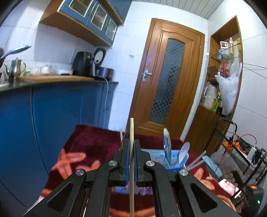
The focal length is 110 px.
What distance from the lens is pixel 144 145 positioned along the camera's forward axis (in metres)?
0.45

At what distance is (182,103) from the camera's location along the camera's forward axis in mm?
1414

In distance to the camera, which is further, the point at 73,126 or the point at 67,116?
the point at 73,126

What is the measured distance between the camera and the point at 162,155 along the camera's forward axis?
0.26m

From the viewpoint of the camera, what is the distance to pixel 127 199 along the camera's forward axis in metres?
0.19

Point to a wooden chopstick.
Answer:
(132, 129)

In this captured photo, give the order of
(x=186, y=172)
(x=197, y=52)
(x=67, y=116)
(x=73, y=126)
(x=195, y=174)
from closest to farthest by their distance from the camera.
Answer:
(x=186, y=172), (x=195, y=174), (x=67, y=116), (x=73, y=126), (x=197, y=52)

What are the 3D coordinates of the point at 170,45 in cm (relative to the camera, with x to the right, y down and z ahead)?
(52.8, -90.5, 126.1)

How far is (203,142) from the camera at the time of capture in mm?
889

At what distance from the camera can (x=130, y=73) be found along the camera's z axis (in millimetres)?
1468

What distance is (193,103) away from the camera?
1382 millimetres

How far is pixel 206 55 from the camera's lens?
1.17m

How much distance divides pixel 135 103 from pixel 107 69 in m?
0.61

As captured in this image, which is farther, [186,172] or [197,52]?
[197,52]

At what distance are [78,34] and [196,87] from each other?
169.9cm

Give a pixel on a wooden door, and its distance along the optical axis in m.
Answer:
[169,79], 1.380 m

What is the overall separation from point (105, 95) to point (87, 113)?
1.274 ft

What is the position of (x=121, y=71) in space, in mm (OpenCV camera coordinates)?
(-174, -533, 1487)

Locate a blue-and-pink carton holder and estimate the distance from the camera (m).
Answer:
(175, 160), 0.267 m

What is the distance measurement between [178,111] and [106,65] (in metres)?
1.28
